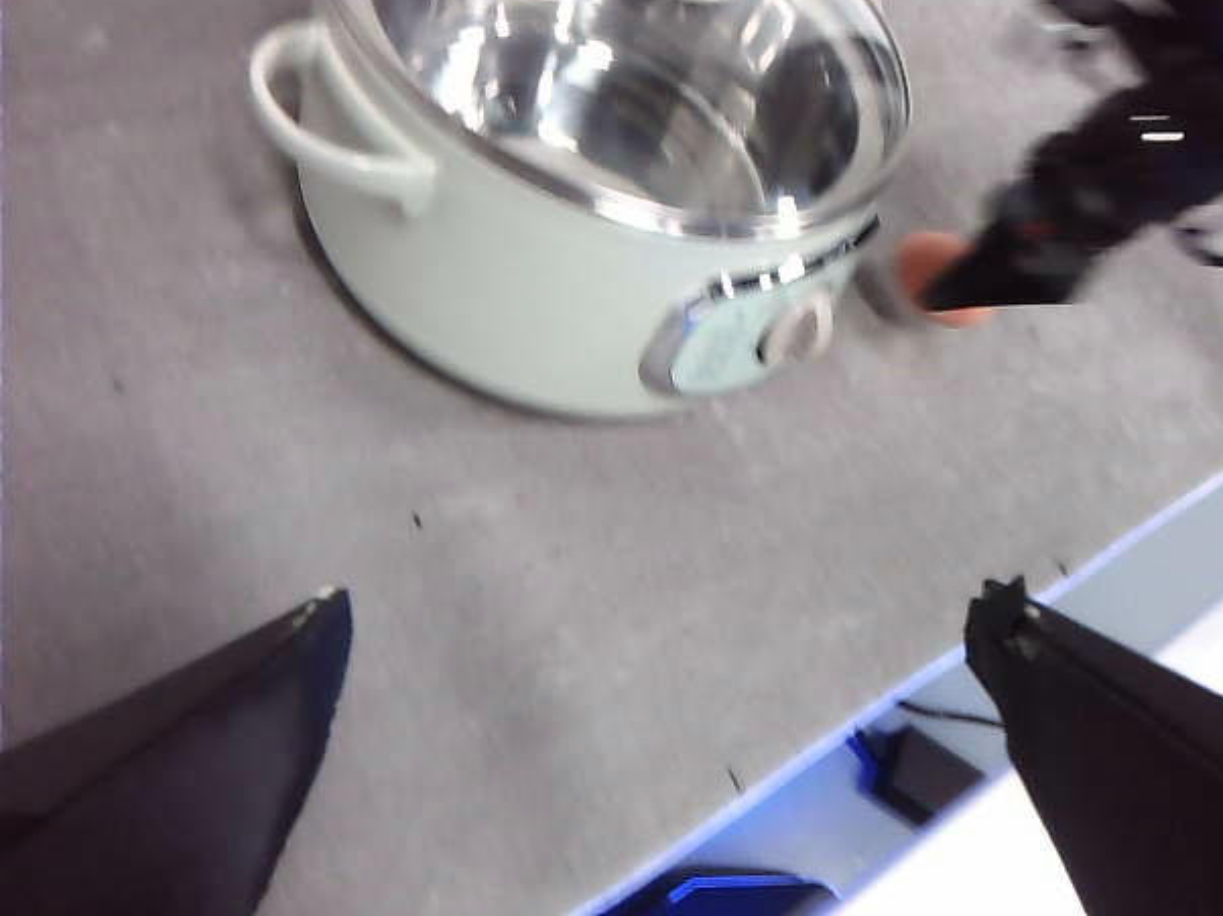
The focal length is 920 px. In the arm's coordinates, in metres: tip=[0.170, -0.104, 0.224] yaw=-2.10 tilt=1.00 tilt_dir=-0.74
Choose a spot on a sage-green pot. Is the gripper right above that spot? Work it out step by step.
Sage-green pot: pixel (486, 287)
Where the gripper would land: (459, 877)
Error right in the picture ≈ -0.024 m, after correcting for the viewing angle (in raw pixels, the point is right of the landing spot)
Error up in the picture ≈ 0.177 m
Picture right, in the arm's axes = (cos(yaw), sin(yaw)) = (cos(-2.10), sin(-2.10)) = (-0.505, -0.863)
Picture up, in the arm's axes = (-sin(yaw), cos(yaw)) = (0.863, -0.505)
Move = error right * picture right + error up * picture up = -0.024 * (-0.505, -0.863) + 0.177 * (0.863, -0.505) = (0.165, -0.069) m
Target = tip + move = (0.170, -0.104) + (0.165, -0.069) = (0.335, -0.173) m
Distance to move = sqrt(0.165^2 + (-0.069)^2) = 0.179 m
Lined up (within 0.02 m)? 0.179 >= 0.02, so no
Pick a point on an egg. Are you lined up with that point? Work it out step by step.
Egg: pixel (933, 271)
Where the gripper would land: (459, 877)
Error right in the picture ≈ 0.206 m
Error up in the picture ≈ 0.294 m
Picture right, in the arm's axes = (cos(yaw), sin(yaw)) = (cos(-2.10), sin(-2.10)) = (-0.505, -0.863)
Picture up, in the arm's axes = (-sin(yaw), cos(yaw)) = (0.863, -0.505)
Move = error right * picture right + error up * picture up = 0.206 * (-0.505, -0.863) + 0.294 * (0.863, -0.505) = (0.150, -0.326) m
Target = tip + move = (0.170, -0.104) + (0.150, -0.326) = (0.320, -0.430) m
Distance to move = sqrt(0.150^2 + (-0.326)^2) = 0.359 m
Lined up (within 0.02 m)? 0.359 >= 0.02, so no
